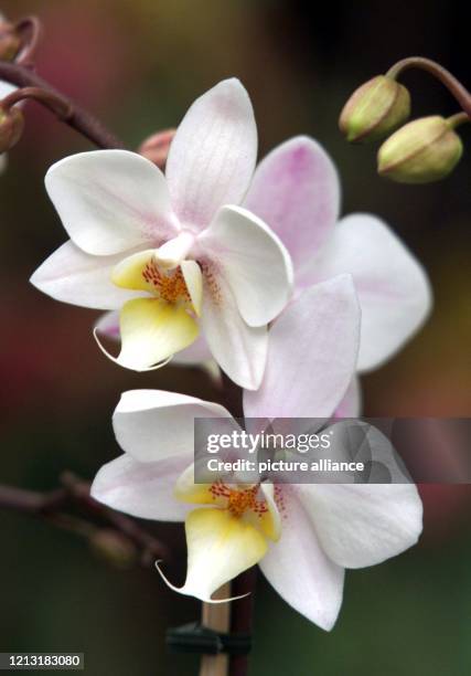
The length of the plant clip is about 0.7in.
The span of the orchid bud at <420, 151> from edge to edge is 0.5in.
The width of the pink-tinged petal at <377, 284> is 1.1in.
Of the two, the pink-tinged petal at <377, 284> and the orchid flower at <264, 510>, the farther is the pink-tinged petal.
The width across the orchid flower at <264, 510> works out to 2.5in.
